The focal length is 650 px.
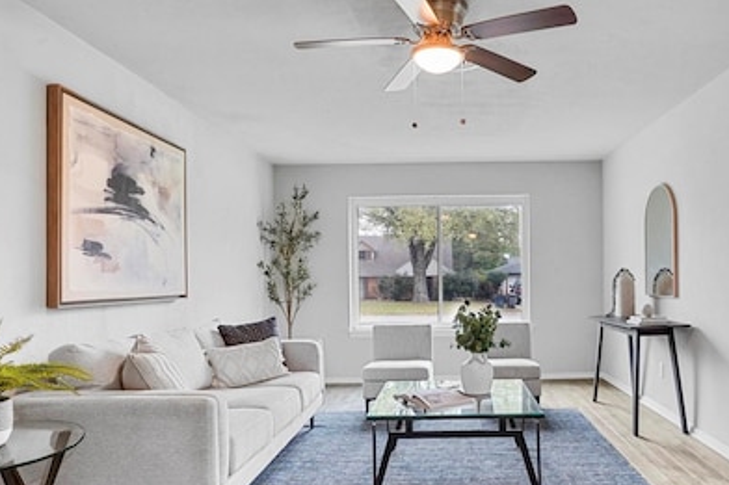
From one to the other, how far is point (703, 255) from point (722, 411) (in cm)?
106

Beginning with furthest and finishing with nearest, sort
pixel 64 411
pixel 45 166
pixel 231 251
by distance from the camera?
1. pixel 231 251
2. pixel 45 166
3. pixel 64 411

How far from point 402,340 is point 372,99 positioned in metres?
2.16

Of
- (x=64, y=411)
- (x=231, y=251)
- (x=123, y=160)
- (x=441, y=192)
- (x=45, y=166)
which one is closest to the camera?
(x=64, y=411)

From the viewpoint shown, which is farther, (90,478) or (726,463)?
(726,463)

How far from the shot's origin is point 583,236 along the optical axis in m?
6.97

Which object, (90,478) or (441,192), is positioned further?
(441,192)

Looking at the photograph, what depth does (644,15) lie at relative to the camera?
3073 mm

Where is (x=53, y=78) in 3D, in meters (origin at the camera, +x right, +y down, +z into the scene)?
(-1.48, -0.78, 3.44)

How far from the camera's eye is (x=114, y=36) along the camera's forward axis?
3.60 meters

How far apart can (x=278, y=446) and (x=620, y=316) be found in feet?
11.1

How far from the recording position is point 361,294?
7.26m

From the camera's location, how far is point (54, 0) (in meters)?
3.18

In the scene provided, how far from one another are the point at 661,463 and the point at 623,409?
156 cm

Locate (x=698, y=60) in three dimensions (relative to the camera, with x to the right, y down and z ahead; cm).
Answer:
(196, -107, 367)

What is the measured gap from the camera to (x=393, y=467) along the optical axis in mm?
3878

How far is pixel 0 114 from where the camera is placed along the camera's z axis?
3.05 meters

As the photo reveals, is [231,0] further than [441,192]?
No

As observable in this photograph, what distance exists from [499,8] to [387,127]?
249cm

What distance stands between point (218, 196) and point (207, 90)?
1.28 m

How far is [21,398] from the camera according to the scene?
2857mm

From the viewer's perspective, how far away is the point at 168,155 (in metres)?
4.56

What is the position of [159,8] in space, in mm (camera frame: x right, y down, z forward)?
(-925, -1072, 3221)
